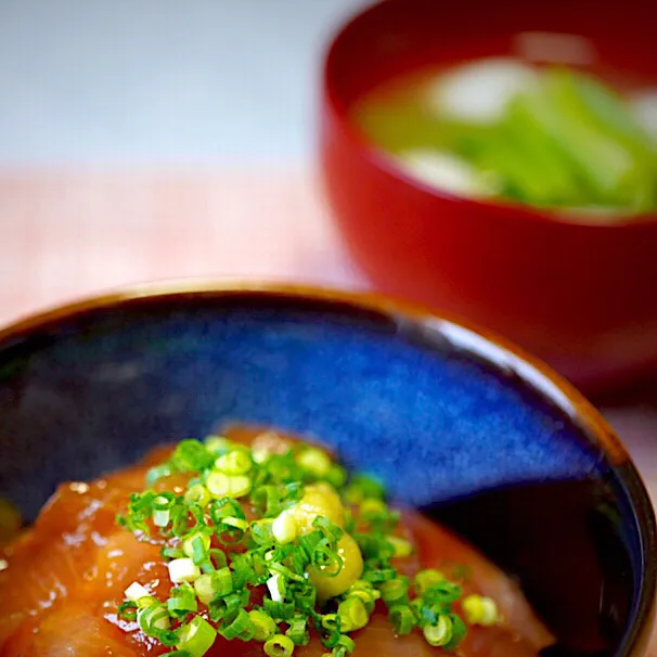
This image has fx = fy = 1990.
[request] How far from the camera would you say the green onion garnish at (278, 562) is?
[reply] 321 millimeters
